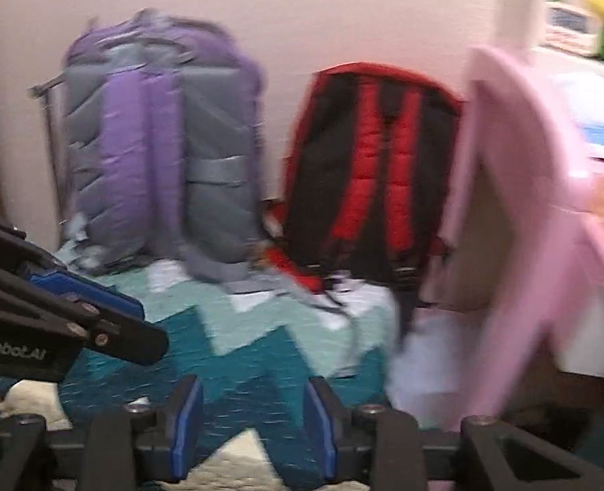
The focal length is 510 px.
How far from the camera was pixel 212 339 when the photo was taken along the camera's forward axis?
72.3cm

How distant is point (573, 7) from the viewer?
53.4cm

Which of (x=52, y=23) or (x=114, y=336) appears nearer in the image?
(x=114, y=336)

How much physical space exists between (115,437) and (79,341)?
80 millimetres

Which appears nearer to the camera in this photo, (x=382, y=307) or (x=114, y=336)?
(x=114, y=336)

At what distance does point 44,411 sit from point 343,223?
1.740ft

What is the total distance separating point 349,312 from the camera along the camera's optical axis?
2.616 ft

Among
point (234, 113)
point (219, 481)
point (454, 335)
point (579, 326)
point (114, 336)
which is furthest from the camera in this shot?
point (454, 335)

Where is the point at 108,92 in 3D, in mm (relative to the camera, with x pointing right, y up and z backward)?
(-268, 220, -653)

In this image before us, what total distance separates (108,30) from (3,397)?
54.9cm

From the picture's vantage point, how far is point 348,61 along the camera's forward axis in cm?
79.6

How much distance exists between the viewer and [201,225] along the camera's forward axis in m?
0.793

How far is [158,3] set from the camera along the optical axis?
79.4 cm

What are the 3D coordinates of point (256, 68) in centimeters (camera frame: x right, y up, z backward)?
(-6.2, 25.5, -69.6)

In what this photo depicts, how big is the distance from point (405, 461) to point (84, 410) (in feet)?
1.994

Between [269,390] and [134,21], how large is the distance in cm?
54.1

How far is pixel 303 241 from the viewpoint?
83.8 centimetres

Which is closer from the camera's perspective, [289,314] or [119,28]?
[119,28]

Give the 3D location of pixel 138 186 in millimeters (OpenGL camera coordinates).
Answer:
(-240, 89, -715)

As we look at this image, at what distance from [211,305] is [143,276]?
0.144 metres

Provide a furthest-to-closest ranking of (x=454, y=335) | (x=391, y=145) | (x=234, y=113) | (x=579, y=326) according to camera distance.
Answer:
(x=454, y=335), (x=391, y=145), (x=234, y=113), (x=579, y=326)

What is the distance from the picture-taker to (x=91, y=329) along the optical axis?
0.571 feet

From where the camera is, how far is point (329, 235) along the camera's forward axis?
2.689 ft
